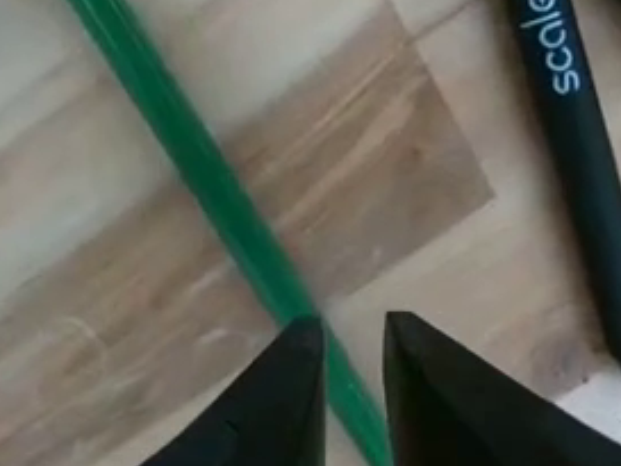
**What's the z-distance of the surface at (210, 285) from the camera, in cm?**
12.8 cm

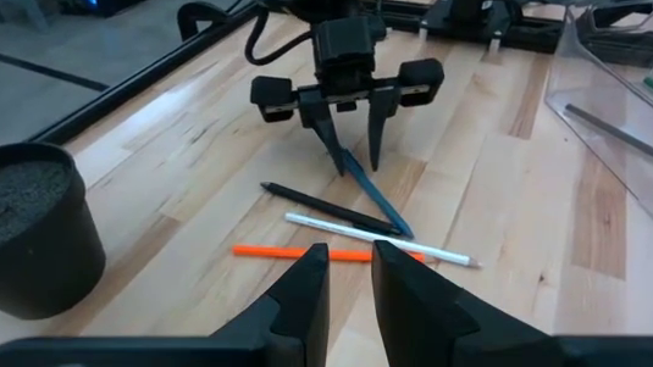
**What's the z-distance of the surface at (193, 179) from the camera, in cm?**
41.4 cm

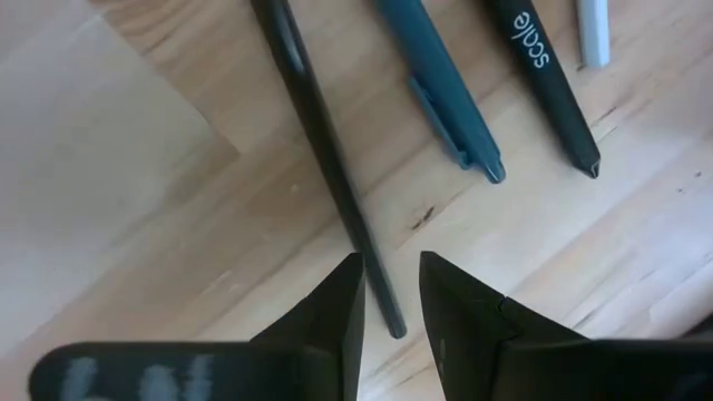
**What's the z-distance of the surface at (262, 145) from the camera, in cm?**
9.3 cm

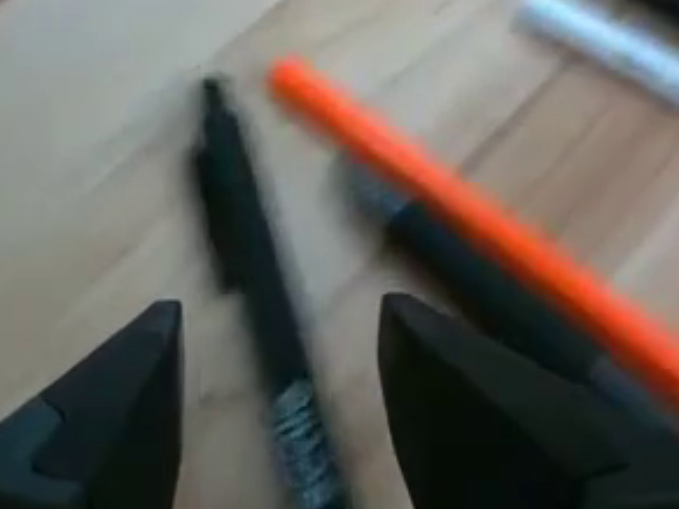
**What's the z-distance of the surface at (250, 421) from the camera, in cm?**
12.8 cm

